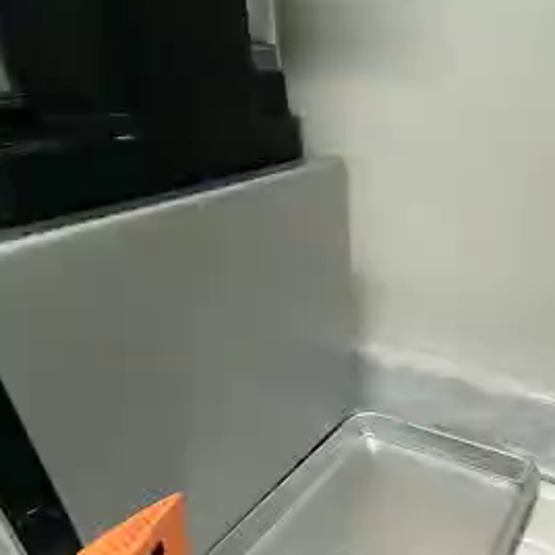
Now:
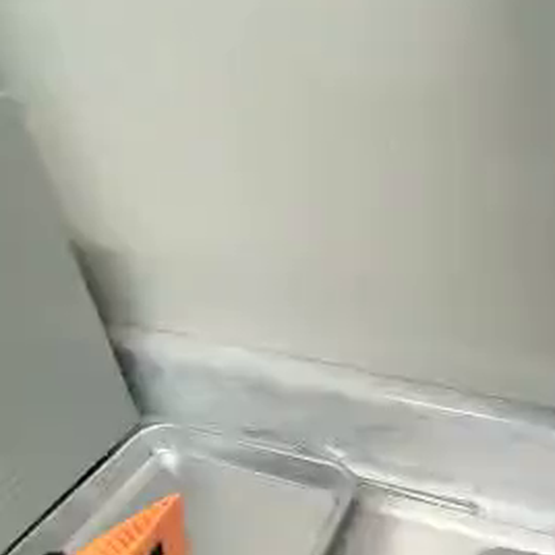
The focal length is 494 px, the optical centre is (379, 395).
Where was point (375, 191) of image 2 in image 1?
out of view
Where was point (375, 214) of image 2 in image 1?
out of view
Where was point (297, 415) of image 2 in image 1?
[487, 415]
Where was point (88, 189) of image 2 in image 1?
[354, 228]
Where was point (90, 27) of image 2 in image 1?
[394, 117]
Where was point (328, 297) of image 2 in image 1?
[534, 320]
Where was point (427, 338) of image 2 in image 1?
out of view
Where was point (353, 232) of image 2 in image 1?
out of view
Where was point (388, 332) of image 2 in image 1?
out of view
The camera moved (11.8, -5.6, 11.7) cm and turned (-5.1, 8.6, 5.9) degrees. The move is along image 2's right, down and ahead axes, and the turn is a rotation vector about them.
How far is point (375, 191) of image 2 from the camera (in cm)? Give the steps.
Same point in image 1: out of view, so can't triangulate
Depth ≈ 35.3 cm
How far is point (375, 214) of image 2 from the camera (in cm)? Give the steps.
Same point in image 1: out of view, so can't triangulate
Depth ≈ 36.3 cm
